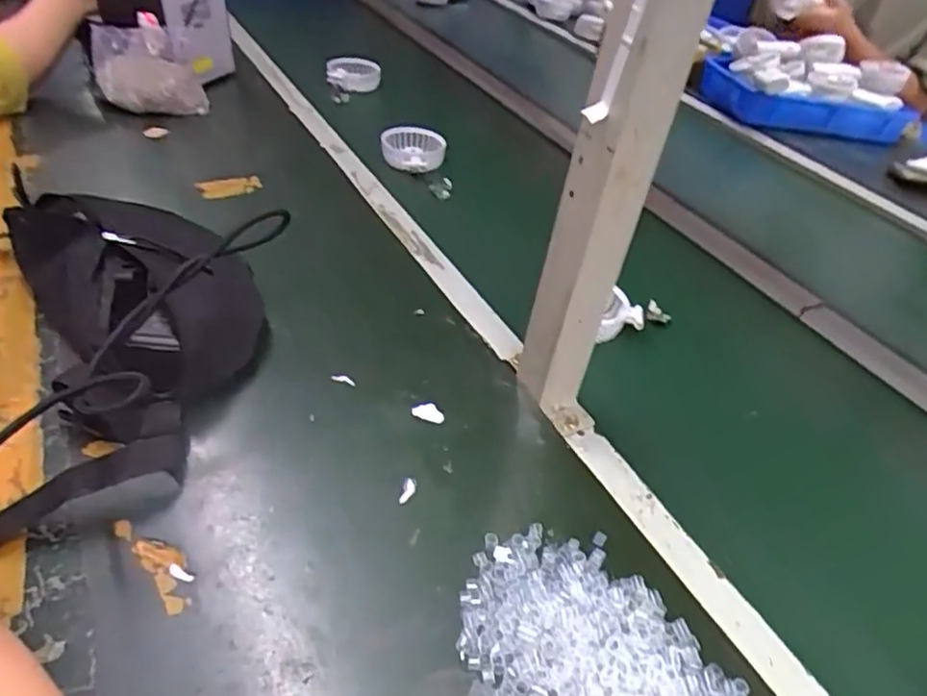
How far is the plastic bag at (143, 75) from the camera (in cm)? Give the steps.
Edges: (94, 82), (201, 83)
Actual size ≈ 15.0 cm
Apparent size = √((201 - 94)² + (83 - 82)²) = 107 px
Focal length ≈ 640 px
Depth = focal length · actual size / apparent size = 640 · 15.0 / 107 = 89.7 cm
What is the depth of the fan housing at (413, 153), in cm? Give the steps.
Edges: (380, 145), (447, 145)
Actual size ≈ 9.6 cm
Apparent size = 447 - 380 = 67 px
Depth = focal length · actual size / apparent size = 640 · 9.6 / 67 = 91.7 cm
